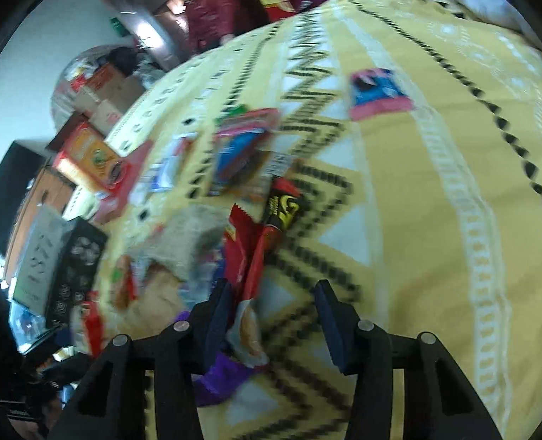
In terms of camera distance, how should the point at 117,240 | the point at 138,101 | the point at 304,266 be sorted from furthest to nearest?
the point at 138,101
the point at 117,240
the point at 304,266

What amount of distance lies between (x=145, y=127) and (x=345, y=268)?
1.961 feet

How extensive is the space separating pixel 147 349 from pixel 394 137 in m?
0.207

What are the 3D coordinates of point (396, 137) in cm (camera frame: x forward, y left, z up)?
(14.6, -10.2, 6.9)

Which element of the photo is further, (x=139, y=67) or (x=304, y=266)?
(x=139, y=67)

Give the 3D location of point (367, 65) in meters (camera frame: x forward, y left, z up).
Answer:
(0.219, -0.129, 0.213)

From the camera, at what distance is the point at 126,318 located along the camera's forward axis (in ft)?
0.578

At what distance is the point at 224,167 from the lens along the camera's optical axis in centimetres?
16.2

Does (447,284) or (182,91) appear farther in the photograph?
(182,91)

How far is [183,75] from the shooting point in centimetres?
67.7

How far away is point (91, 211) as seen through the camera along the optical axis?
15.52 inches

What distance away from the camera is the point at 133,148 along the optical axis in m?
0.442

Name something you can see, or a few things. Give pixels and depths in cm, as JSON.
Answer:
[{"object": "small packet", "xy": [248, 334], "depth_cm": 10.7}]

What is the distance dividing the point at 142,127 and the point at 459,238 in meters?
0.689

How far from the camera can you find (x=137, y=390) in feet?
0.156

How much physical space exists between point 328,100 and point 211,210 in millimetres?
175

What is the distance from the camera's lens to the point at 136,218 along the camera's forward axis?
25.9 cm

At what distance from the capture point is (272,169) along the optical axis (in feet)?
0.572
